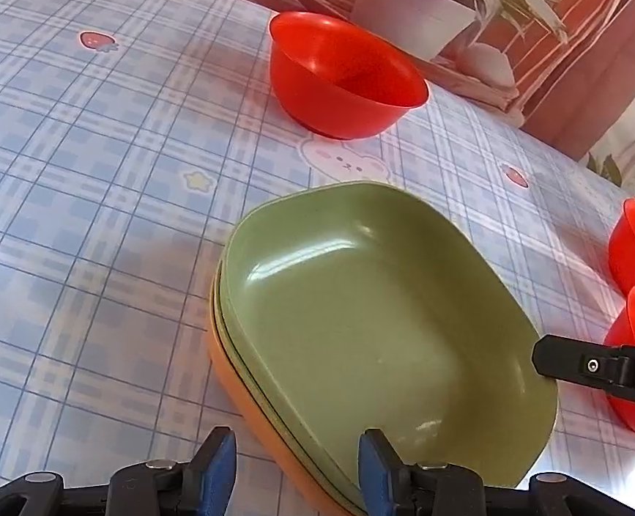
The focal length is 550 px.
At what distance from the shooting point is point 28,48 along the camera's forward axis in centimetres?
30.3

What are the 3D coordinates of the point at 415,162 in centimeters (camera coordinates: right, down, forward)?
(7.2, -7.1, 39.7)

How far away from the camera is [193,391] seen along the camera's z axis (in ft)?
0.677

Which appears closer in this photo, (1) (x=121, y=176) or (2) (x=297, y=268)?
(2) (x=297, y=268)

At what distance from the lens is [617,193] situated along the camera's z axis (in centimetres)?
58.9

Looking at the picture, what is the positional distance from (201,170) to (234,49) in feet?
0.515

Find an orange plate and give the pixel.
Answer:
(261, 424)

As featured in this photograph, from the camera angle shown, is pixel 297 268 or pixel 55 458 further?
pixel 297 268

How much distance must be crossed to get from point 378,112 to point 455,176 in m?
0.111

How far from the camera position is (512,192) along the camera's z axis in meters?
0.442

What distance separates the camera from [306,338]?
0.700ft

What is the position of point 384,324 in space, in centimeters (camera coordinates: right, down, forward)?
(2.8, 2.8, 23.0)

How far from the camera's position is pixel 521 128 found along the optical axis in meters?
0.708

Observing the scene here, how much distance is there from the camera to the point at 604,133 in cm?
69.2

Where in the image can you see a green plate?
(379, 319)

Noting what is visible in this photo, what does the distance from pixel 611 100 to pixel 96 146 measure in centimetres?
66.4

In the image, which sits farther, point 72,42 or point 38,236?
point 72,42

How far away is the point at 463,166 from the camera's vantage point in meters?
0.431

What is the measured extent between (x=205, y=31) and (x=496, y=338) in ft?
1.047
